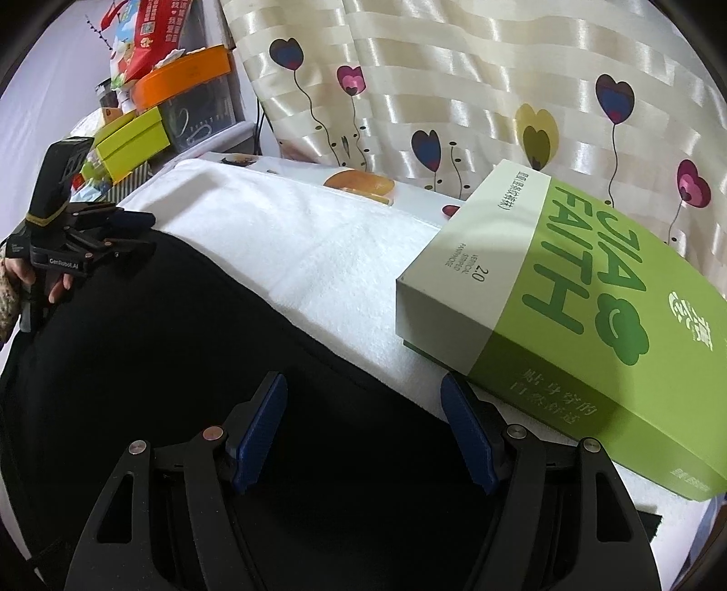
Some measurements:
> Hey, which is nearer the camera, point (324, 390) or point (353, 101)?
Point (324, 390).
> distance camera point (236, 466)
Answer in centimetres.
Around 6.1cm.
> How far are point (149, 409) and point (295, 216) from each other? Answer in centimetres.
Around 16.7cm.
> the depth at point (149, 409)? Answer in centimetres.
Around 11.3cm.
